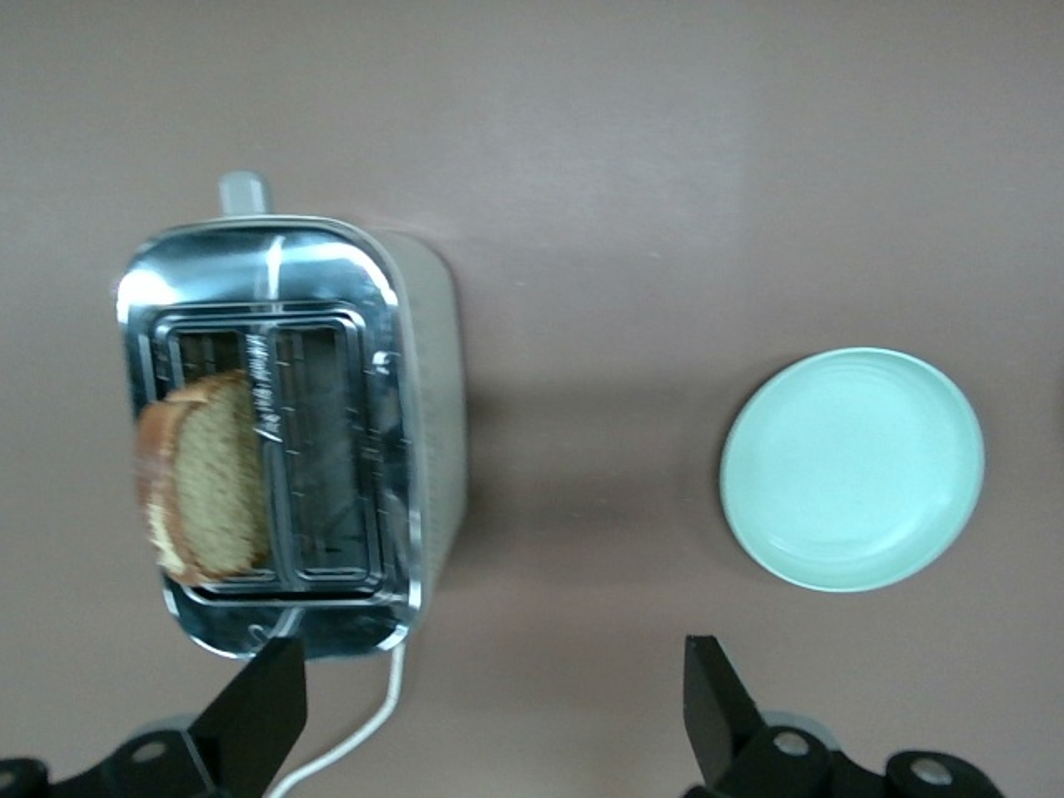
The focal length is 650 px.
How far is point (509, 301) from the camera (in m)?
0.504
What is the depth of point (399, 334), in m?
0.336
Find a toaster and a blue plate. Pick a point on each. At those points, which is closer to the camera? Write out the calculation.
Toaster: pixel (334, 315), depth ≈ 32.8 cm
Blue plate: pixel (852, 469), depth ≈ 51.6 cm
Depths: 32.8 < 51.6
Closer to the camera: toaster
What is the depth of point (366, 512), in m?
0.352
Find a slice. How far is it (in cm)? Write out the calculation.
Location: (201, 494)
Edges: (186, 386), (213, 580)
Size in pixels = sqrt((213 - 186)^2 + (580 - 386)^2) = 196 px
Real size ≈ 10.1 cm
Distance = focal length * real size / size in pixels = 650 * 10.1 / 196 = 33.5 cm
